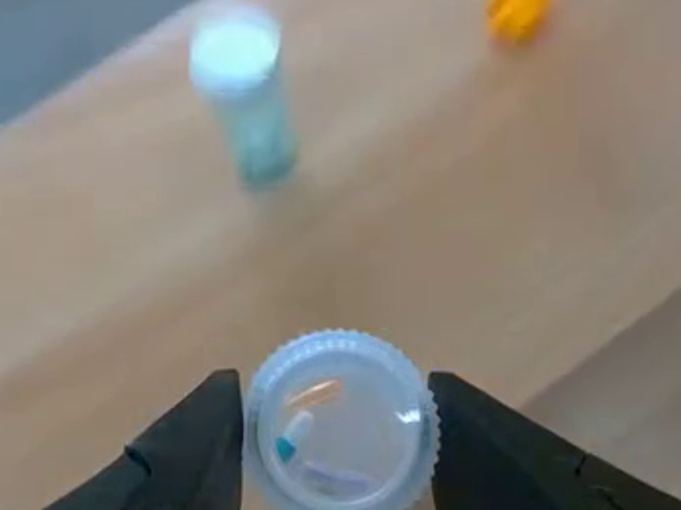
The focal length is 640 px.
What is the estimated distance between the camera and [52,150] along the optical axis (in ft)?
0.801

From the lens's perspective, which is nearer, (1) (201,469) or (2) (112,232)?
(1) (201,469)

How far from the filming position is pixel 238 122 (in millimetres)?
195

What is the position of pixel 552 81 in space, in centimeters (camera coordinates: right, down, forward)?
(7.7, -6.3, 24.4)

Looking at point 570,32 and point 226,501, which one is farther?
point 570,32

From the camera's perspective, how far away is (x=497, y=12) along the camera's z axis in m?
0.251

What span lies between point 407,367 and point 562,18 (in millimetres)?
200

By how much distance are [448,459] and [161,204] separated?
0.168 meters

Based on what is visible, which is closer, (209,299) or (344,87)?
(209,299)

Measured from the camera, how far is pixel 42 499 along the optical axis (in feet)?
0.641

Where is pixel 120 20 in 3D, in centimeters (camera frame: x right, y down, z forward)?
(-49.3, -52.4, 141.2)

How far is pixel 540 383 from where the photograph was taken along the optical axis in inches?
8.03

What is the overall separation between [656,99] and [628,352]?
94mm

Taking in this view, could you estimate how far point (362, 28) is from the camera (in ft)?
0.844

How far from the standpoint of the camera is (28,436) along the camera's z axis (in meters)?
0.202

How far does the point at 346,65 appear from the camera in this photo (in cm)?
25.0

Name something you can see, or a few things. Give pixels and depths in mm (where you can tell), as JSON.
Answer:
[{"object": "light-wood shelf", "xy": [597, 230], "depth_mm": 222}, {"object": "white-capped clear bottle", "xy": [338, 432]}]
